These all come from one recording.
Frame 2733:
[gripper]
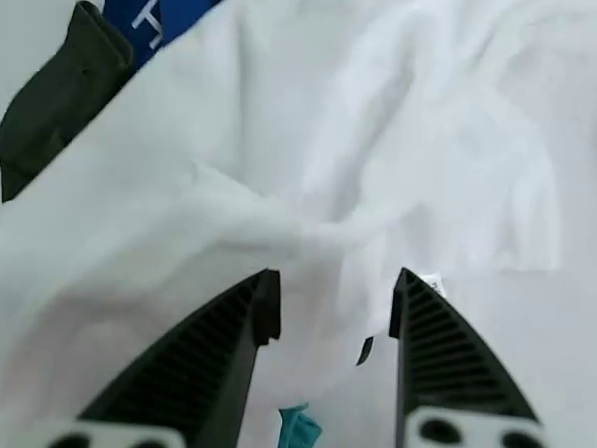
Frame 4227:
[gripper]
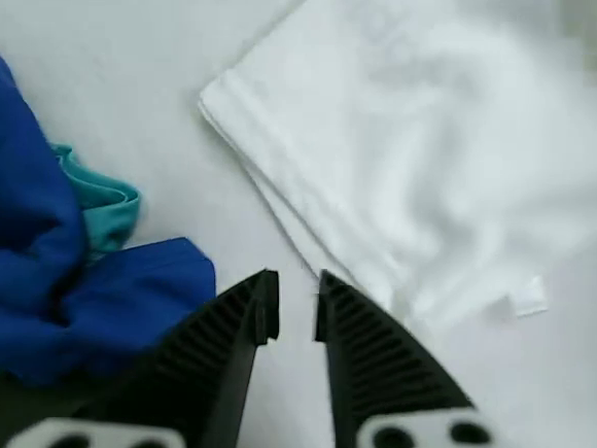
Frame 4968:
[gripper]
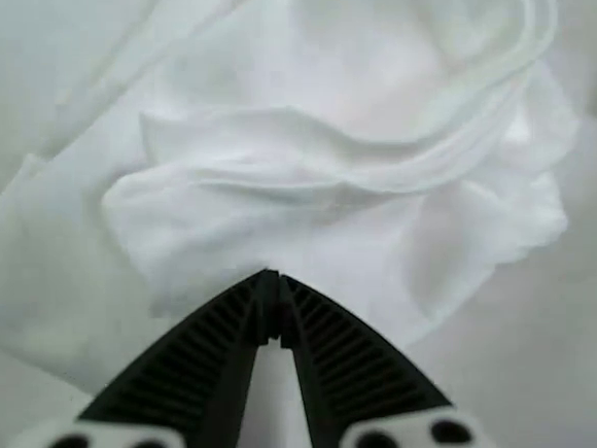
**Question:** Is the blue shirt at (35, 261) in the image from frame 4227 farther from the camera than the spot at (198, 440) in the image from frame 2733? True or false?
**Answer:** true

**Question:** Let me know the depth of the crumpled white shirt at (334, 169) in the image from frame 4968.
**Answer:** approx. 5.5 inches

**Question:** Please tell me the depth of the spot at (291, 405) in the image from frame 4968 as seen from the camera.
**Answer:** approx. 7.1 inches

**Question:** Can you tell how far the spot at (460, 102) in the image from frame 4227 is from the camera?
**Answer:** approx. 7.5 inches

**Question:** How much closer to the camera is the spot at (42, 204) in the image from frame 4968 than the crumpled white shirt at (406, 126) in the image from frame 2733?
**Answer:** 2.2 inches

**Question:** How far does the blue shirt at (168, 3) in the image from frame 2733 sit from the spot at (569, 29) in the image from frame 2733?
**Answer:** approx. 6.8 inches

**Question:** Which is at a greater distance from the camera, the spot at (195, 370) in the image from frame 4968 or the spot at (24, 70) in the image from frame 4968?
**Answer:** the spot at (24, 70) in the image from frame 4968

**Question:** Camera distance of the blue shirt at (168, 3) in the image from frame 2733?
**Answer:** approx. 8.1 inches

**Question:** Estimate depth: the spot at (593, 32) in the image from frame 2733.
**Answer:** approx. 7.6 inches

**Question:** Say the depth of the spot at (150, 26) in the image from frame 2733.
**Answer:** approx. 8.5 inches

